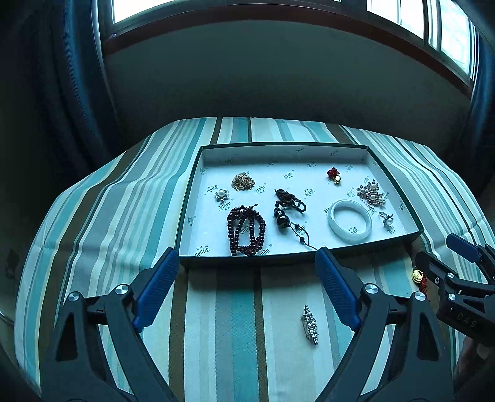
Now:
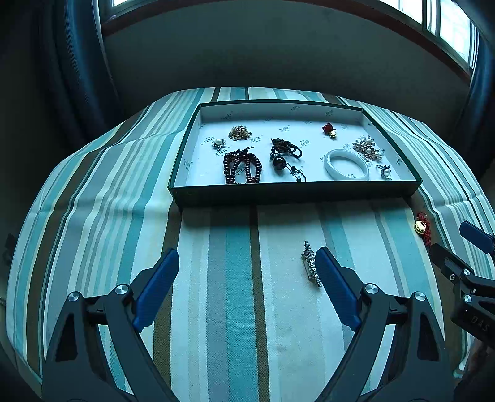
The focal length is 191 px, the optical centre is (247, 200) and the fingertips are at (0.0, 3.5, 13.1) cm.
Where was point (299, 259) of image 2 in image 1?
[299, 320]
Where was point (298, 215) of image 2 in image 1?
[301, 279]
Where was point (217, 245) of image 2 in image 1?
[223, 308]
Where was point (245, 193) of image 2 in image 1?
[250, 261]
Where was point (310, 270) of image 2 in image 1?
[308, 331]
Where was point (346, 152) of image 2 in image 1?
[350, 201]
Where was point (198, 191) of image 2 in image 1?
[204, 259]
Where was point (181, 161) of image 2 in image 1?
[185, 219]
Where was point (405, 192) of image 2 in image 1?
[406, 240]
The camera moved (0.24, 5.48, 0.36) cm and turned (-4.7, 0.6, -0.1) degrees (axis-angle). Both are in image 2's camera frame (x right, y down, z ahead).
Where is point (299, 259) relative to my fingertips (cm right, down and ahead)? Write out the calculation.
In image 1: (299, 320)
Lens distortion: too large to triangulate
Estimated depth ≈ 17.1 cm
Right of the camera ≈ 5.0 cm
Down from the camera ≈ 5.6 cm
From the fingertips = (right, down, depth) - fingertips = (5.0, 5.6, 17.1) - (0.0, 3.5, 13.1) = (5.0, 2.1, 4.0) cm
Is that point where the fingertips would close? no
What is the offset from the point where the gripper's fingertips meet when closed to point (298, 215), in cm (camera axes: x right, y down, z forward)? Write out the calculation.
In image 1: (301, 279)
Lens distortion: too large to triangulate
Estimated depth ≈ 20.1 cm
Right of the camera = (x - centre x) * depth / focal length = (298 - 247) * 20.1 / 191 = 5.4 cm
Down from the camera = (y - centre y) * depth / focal length = (215 - 200) * 20.1 / 191 = 1.6 cm
From the fingertips = (right, down, depth) - fingertips = (5.4, 1.6, 20.1) - (0.0, 3.5, 13.1) = (5.4, -1.9, 7.0) cm
Is that point where the fingertips would close? no
